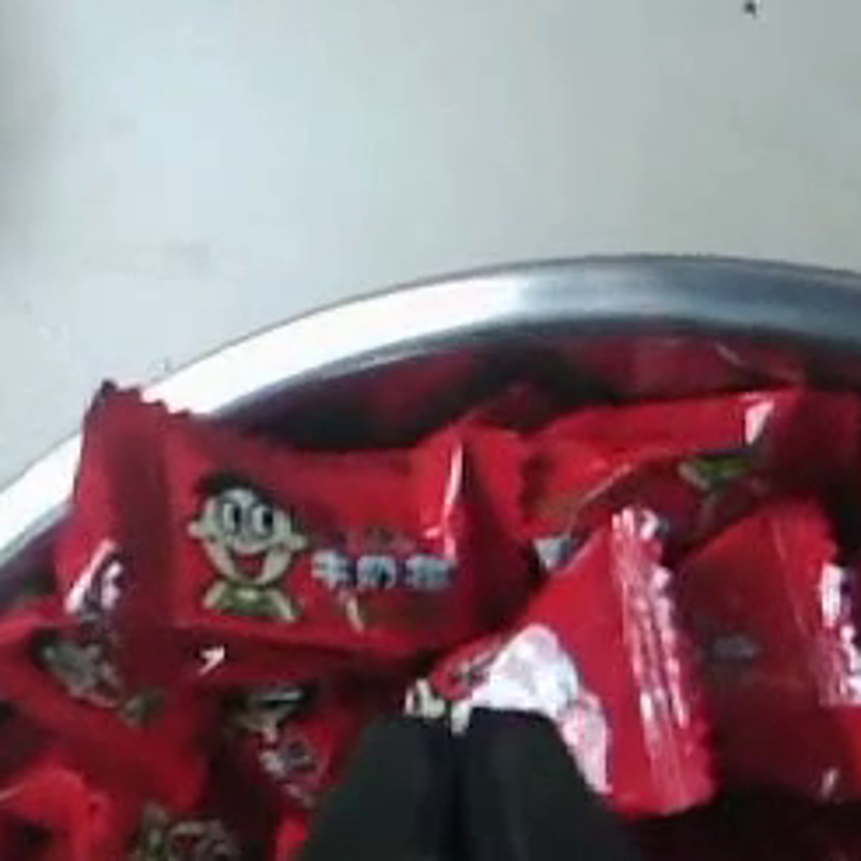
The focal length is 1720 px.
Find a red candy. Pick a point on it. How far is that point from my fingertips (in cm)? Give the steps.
Where the fingertips would meet: at (459, 832), depth: about 12.0 cm
Red candy: at (771, 607), depth: about 17.3 cm
Ahead = object depth - fingertip depth = 17.3 - 12.0 = 5.3 cm
Right of the fingertips: about 3.1 cm
Down from the fingertips: about -0.9 cm
Total distance = sqrt(ahead^2 + right^2 + down^2) = sqrt(5.3^2 + 3.1^2 + (-0.9)^2) = 6.2 cm
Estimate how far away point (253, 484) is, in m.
0.177
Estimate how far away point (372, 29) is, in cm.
23.6
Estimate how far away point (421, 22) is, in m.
0.234
